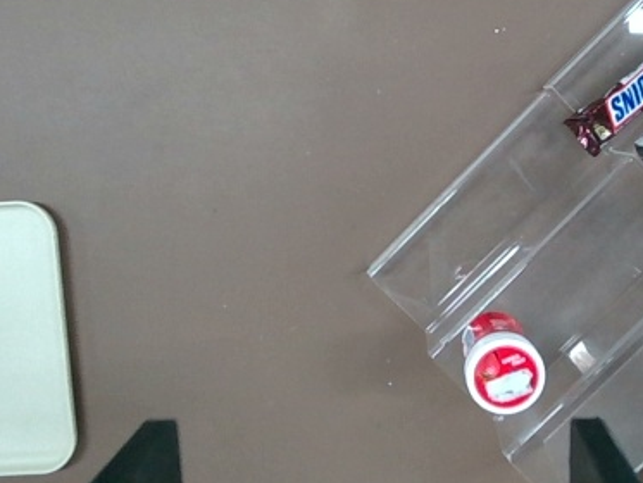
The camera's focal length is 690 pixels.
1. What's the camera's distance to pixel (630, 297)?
23.2 inches.
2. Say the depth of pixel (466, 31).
23.1 inches.
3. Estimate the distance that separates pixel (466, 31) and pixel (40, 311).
18.1 inches.
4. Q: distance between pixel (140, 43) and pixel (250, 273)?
8.9 inches.
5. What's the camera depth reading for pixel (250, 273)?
25.4 inches.
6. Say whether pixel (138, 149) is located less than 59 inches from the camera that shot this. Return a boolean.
True
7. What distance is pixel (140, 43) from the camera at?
24.7 inches.
